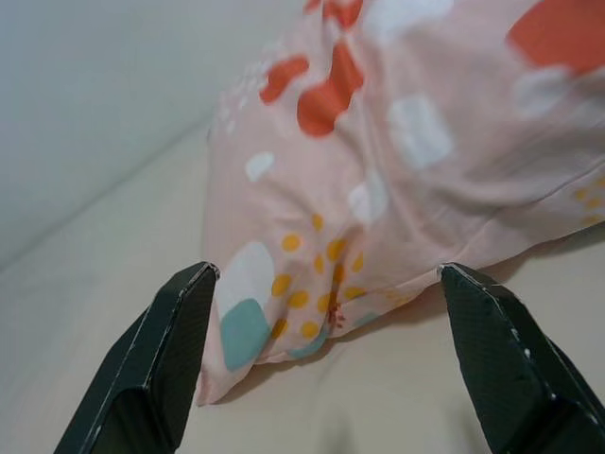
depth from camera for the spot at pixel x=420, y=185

Around 8.8 in

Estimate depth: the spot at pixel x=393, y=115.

Around 9.3 in

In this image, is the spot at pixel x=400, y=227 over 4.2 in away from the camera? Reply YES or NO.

YES

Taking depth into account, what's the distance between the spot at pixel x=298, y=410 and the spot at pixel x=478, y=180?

Around 7.6 in

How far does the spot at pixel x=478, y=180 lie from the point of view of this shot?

Around 8.5 in

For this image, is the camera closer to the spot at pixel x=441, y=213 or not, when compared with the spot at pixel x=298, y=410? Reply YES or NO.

YES

